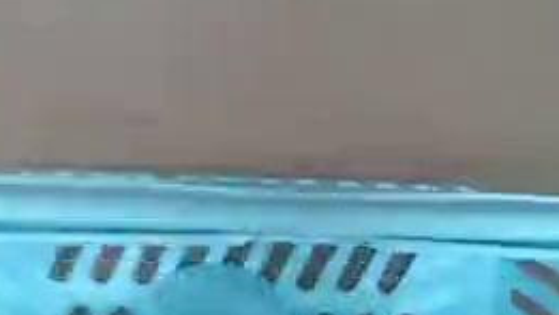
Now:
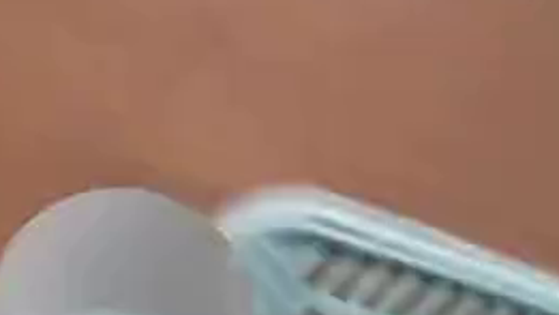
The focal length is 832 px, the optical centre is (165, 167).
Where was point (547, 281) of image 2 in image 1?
[312, 205]
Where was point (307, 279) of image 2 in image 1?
[56, 272]
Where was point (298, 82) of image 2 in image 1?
out of view
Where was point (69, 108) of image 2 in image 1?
out of view
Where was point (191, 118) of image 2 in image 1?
out of view
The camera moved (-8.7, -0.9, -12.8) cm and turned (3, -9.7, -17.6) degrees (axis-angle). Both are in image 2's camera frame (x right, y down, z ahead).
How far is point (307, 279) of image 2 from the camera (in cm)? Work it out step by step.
In image 1: (56, 272)
Lens distortion: small
Corrected for the turn = (56, 272) rotated by (-3, 9.7, 17.6) degrees = (162, 298)
Parallax in x = 162 - 307 = -145 px
Pixels from centre = 162 - 165 = -3 px
Depth = (focal length * move right - pixels from centre * move ahead) / parallax = (832 * (-8.7) - (-3) * (-12.8)) / (-145) = (-7238.4 - 38.4) / (-145) = -7276.8 / (-145) = 50.2 cm
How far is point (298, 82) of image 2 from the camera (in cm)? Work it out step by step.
In image 1: out of view, so can't triangulate
Depth ≈ 48.6 cm
